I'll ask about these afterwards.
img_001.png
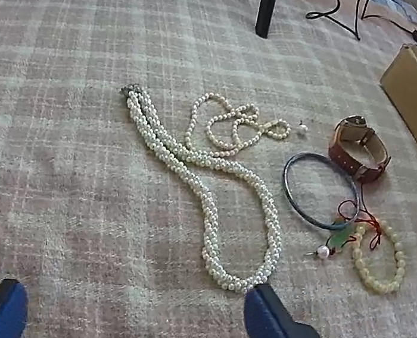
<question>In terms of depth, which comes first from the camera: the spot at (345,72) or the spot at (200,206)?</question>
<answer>the spot at (200,206)</answer>
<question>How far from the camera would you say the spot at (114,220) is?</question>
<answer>roughly 0.211 m</answer>
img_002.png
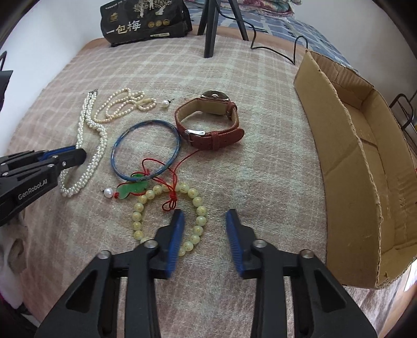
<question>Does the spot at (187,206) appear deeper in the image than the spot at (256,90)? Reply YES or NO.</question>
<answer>NO</answer>
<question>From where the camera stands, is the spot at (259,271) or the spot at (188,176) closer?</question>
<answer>the spot at (259,271)</answer>
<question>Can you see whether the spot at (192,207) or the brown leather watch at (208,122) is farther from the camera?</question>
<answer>the brown leather watch at (208,122)</answer>
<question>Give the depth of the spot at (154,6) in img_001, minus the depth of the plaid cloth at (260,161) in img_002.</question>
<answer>0.223 m</answer>
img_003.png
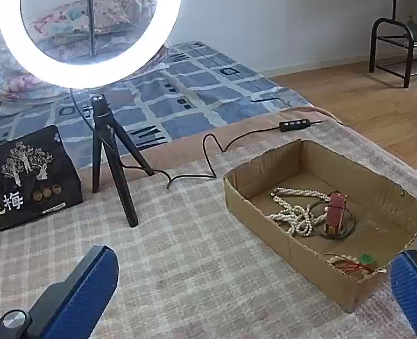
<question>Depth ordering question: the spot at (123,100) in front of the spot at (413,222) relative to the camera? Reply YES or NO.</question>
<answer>NO</answer>
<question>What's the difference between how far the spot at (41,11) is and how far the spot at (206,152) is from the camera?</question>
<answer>roughly 0.646 m</answer>
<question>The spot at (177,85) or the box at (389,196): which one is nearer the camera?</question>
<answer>the box at (389,196)</answer>
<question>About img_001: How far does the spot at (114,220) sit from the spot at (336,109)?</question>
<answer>roughly 0.244 m</answer>
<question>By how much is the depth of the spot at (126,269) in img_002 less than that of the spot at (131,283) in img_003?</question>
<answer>0.348 m</answer>
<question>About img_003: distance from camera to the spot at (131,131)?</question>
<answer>roughly 0.816 m</answer>
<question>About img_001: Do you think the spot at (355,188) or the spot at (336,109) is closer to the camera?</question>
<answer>the spot at (355,188)</answer>
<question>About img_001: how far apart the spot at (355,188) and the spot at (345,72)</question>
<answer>roughly 0.171 m</answer>
